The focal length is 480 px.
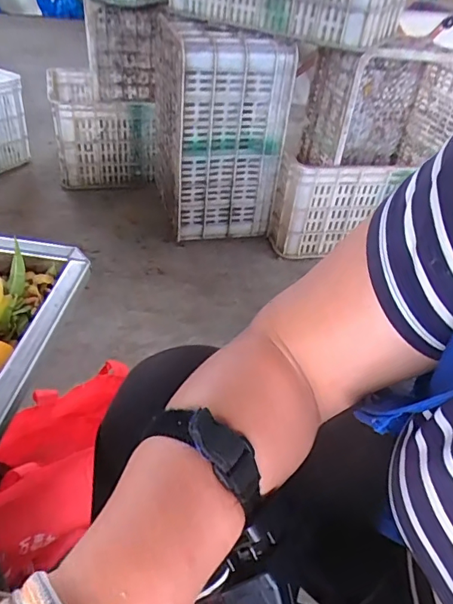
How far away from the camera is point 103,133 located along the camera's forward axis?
1424mm

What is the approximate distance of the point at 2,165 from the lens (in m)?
1.49

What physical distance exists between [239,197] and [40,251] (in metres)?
0.86

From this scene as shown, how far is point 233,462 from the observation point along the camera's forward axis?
246 mm

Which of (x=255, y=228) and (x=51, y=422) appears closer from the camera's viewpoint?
(x=51, y=422)

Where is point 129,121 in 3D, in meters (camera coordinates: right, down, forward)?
(-0.288, -0.539, 1.424)

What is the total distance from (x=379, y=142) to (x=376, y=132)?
3.4 centimetres

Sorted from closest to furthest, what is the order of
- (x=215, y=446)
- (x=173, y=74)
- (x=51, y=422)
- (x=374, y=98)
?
(x=215, y=446) → (x=51, y=422) → (x=173, y=74) → (x=374, y=98)

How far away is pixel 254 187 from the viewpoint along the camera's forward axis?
1.31 m

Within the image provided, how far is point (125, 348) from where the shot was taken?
1003 mm

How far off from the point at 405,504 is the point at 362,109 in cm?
140.4

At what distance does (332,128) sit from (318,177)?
16.7cm

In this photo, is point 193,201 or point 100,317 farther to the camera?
point 193,201

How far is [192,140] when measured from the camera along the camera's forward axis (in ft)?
3.83

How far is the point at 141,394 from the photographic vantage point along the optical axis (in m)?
0.42

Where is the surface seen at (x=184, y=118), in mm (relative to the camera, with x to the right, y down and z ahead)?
(-99, -430, 1117)

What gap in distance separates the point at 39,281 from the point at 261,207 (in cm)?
92.2

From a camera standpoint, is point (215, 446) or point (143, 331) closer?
point (215, 446)

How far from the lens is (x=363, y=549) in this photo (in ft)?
1.12

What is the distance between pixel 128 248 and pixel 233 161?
1.199 ft

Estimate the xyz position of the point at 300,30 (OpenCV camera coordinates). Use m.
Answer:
(0.165, -0.608, 1.071)

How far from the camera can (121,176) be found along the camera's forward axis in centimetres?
151.4

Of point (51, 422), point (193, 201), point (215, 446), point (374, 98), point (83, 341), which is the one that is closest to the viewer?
point (215, 446)
